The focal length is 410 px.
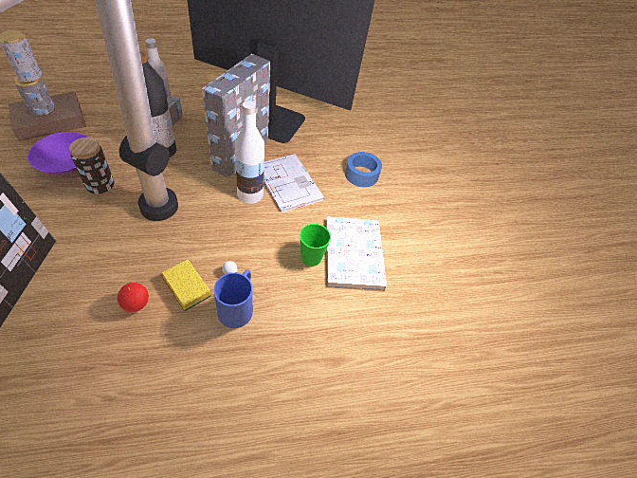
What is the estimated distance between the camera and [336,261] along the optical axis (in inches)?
41.36

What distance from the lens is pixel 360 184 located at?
4.089ft

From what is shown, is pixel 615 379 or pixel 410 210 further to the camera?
pixel 410 210

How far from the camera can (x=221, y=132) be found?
108.3 cm

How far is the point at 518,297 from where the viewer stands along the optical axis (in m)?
1.08

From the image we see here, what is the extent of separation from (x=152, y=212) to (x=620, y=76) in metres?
2.01

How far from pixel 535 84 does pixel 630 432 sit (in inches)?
53.03

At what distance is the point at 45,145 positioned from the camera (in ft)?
3.82

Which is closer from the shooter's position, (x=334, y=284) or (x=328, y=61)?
(x=334, y=284)

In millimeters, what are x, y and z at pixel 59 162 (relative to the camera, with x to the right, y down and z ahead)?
(-767, -226, 1162)

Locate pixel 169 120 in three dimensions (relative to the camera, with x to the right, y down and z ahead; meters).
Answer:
(-0.432, -0.341, 1.156)

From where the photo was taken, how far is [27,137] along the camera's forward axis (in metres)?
1.20

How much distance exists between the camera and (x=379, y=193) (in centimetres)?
124.6

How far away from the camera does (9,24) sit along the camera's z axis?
1.59m

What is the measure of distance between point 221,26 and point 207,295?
80.6 cm

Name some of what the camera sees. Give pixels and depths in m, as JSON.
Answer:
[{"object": "box", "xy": [49, 122], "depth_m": 1.206}, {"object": "monitor", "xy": [293, 45], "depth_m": 1.158}, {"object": "can", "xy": [35, 97], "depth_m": 1.163}]

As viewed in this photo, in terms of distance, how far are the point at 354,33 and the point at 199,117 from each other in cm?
59.3
